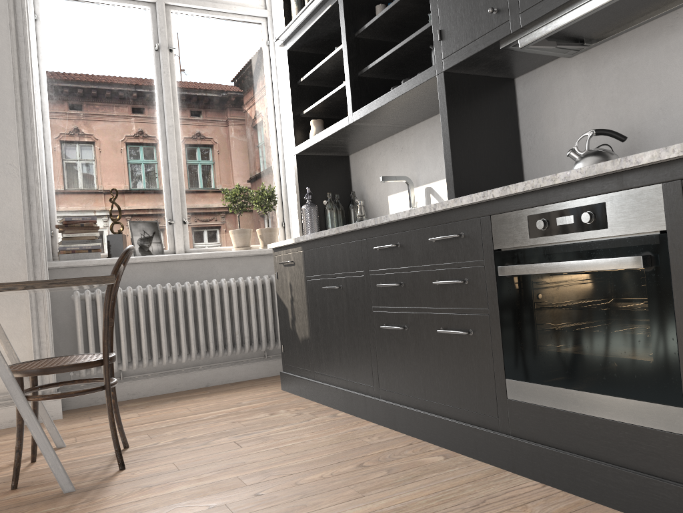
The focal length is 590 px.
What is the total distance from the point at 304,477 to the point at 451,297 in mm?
848

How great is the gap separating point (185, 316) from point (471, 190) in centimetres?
244

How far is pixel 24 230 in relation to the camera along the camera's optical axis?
11.4ft

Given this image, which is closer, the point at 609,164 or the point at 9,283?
the point at 609,164

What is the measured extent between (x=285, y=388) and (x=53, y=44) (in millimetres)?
2857

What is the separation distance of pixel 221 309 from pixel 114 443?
1.93 metres

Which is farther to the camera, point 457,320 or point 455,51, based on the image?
point 455,51

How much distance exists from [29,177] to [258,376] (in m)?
2.02

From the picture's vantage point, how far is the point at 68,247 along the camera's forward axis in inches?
151

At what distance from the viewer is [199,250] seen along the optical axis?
447cm

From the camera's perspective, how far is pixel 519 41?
7.05 ft

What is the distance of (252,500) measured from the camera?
6.34ft

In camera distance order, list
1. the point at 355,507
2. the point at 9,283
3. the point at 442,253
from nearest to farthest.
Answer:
the point at 355,507 < the point at 9,283 < the point at 442,253

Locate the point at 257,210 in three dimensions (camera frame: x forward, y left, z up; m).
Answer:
(4.56, 0.65, 0.39)

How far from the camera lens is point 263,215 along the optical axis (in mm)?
4741

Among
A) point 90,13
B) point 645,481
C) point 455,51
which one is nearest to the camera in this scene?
point 645,481

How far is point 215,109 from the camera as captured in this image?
461cm

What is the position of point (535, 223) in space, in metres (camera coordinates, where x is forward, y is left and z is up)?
(1.84, -0.61, 0.12)

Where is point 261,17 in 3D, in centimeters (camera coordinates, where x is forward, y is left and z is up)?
(481, 65, 199)

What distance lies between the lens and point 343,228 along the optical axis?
9.53 feet

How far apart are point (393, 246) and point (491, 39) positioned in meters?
0.89

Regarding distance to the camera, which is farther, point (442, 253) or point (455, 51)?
point (455, 51)

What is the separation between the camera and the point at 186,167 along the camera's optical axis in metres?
4.48
